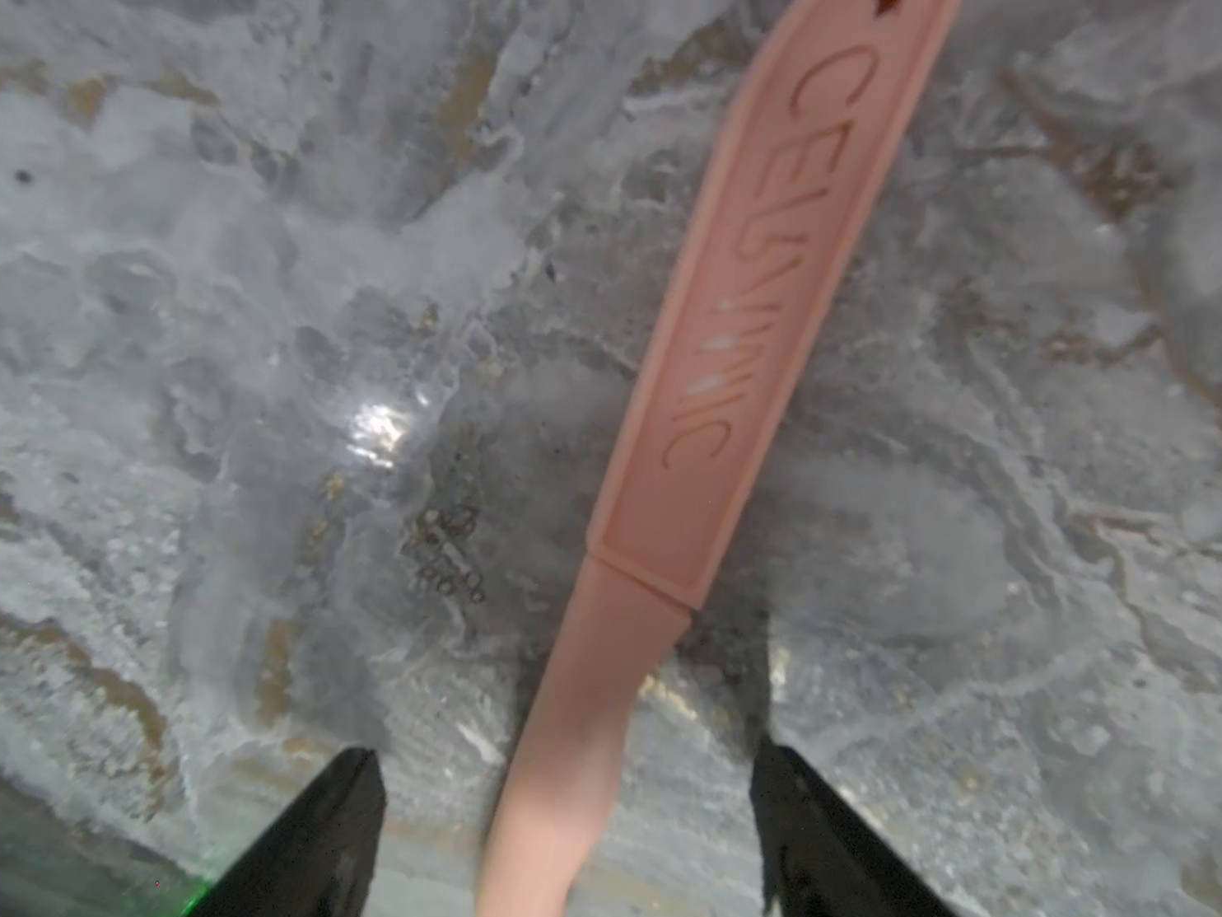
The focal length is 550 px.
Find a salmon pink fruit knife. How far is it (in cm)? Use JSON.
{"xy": [837, 77], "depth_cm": 6.3}
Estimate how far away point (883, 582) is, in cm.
8.8
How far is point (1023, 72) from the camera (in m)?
0.07
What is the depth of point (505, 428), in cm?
8.3
